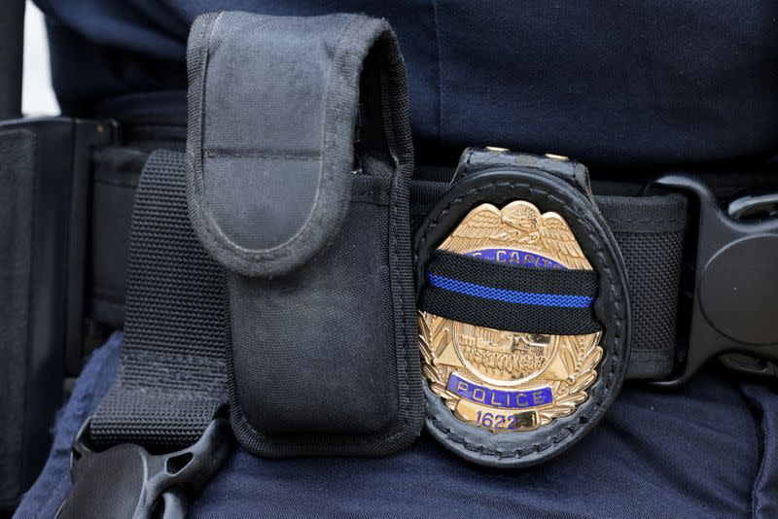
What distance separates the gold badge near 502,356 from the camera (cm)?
approximately 33.0 cm
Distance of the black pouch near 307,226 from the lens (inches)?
approximately 11.8 in
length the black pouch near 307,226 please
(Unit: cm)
approximately 12.1 cm
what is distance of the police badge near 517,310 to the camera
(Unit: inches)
approximately 12.8 in
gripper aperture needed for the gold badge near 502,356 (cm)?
approximately 5.3 cm
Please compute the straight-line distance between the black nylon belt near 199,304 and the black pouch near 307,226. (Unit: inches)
approximately 2.9 in
